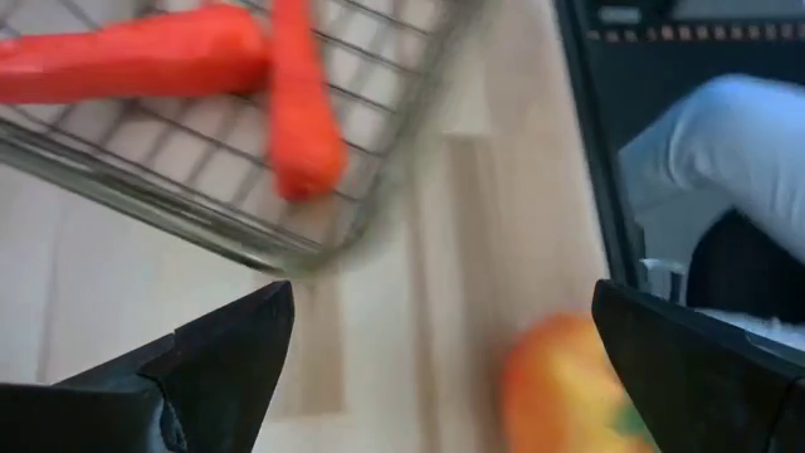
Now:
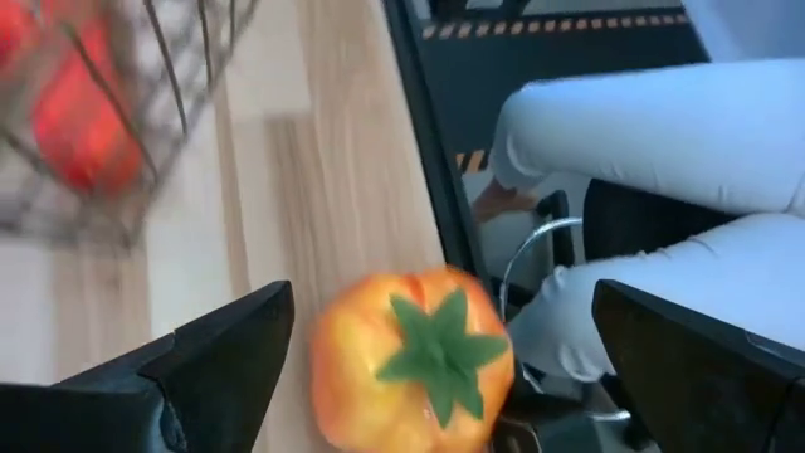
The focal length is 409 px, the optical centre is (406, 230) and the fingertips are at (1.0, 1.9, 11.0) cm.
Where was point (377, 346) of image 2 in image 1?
[602, 396]
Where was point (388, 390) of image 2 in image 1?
[614, 441]
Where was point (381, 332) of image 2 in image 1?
[602, 380]
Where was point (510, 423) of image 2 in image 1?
out of view
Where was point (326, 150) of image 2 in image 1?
[503, 175]
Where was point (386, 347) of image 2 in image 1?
[611, 398]
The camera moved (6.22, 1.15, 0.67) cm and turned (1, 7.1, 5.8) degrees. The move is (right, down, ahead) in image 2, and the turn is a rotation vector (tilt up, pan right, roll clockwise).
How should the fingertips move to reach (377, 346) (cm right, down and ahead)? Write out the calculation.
In image 1: (602, 396)
Lens distortion: small
Without the rotation = (602, 396) rotated by (-1, -7.1, -5.8) degrees = (559, 378)
Shift in x = 559 - 377 = 182 px
Pixels from centre = 559 - 406 = 153 px
Depth = (focal length × move right - pixels from centre × move ahead) / shift = (409 × 6.22 - 153 × 0.67) / 182 = (2543.98 - 102.51) / 182 = 2441.47 / 182 = 13.4 cm
Right of the camera = (x - centre x) × depth / focal length = (377 - 406) × 13.4 / 409 = -1.0 cm
Down from the camera = (y - centre y) × depth / focal length = (346 - 230) × 13.4 / 409 = 3.8 cm
From the fingertips = (right, down, depth) - fingertips = (-1.0, 3.8, 13.4) - (1.0, 1.9, 11.0) = (-2.0, 1.9, 2.4) cm
Would closing now pinch that exact spot? no
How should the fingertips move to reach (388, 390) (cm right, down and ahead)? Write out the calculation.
In image 1: (614, 441)
Lens distortion: small
Without the rotation = (614, 441) rotated by (-1, -7.1, -5.8) degrees = (574, 419)
Shift in x = 574 - 388 = 186 px
Pixels from centre = 574 - 406 = 168 px
Depth = (focal length × move right - pixels from centre × move ahead) / shift = (409 × 6.22 - 168 × 0.67) / 186 = (2543.98 - 112.56) / 186 = 2431.42 / 186 = 13.1 cm
Right of the camera = (x - centre x) × depth / focal length = (388 - 406) × 13.1 / 409 = -0.6 cm
Down from the camera = (y - centre y) × depth / focal length = (390 - 230) × 13.1 / 409 = 5.1 cm
From the fingertips = (right, down, depth) - fingertips = (-0.6, 5.1, 13.1) - (1.0, 1.9, 11.0) = (-1.6, 3.2, 2.1) cm
Would closing now pinch that exact spot? no
